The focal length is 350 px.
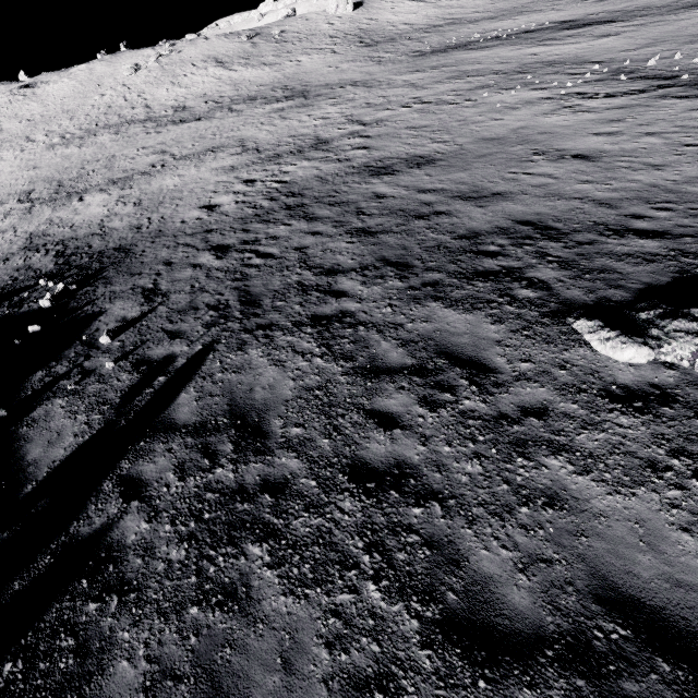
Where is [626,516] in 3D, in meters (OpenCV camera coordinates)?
(3.28, 1.98, 4.12)

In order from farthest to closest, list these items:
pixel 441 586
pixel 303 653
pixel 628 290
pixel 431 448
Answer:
pixel 628 290, pixel 431 448, pixel 441 586, pixel 303 653

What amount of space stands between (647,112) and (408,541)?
19.7 m

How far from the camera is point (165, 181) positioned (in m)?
21.7

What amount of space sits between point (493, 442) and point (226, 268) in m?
9.38

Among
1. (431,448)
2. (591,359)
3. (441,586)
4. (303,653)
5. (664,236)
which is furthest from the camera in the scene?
(664,236)

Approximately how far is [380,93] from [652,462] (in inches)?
1192

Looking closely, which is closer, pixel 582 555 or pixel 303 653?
pixel 303 653

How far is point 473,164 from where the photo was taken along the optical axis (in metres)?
14.2

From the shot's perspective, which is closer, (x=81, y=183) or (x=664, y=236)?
(x=664, y=236)

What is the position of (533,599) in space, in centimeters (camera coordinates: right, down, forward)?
(195, 264, 368)

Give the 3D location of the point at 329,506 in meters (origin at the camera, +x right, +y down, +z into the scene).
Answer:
(-0.26, 2.16, 4.78)

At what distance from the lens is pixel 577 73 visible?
2069 cm

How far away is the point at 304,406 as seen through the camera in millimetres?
6250

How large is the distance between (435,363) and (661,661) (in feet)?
14.4

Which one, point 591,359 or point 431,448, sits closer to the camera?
point 431,448

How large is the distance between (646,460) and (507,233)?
6997 millimetres

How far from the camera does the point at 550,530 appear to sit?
4152 millimetres

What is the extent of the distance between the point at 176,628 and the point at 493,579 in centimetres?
360

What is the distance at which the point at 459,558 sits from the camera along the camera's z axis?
4.07 m

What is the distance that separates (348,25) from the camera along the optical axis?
5131cm

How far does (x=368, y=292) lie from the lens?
8680 mm

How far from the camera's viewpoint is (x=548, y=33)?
3164 centimetres
